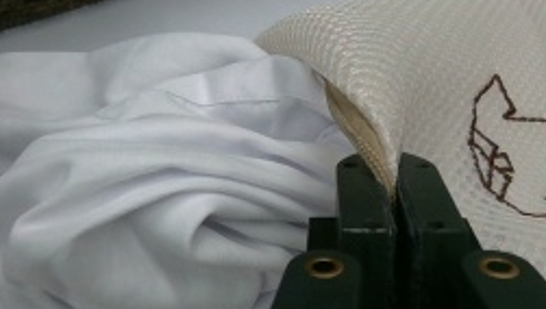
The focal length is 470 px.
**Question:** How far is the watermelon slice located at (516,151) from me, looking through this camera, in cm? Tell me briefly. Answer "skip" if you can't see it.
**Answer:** skip

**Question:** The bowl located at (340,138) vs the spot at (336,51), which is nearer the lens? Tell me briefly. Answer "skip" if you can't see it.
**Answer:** skip

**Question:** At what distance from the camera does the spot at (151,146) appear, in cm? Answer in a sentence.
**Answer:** From the look of it, the spot at (151,146) is 11.8 centimetres from the camera.

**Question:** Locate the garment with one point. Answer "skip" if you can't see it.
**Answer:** (96,194)

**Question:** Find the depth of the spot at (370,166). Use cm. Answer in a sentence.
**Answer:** From the viewpoint of this photo, the spot at (370,166) is 10.6 centimetres away.

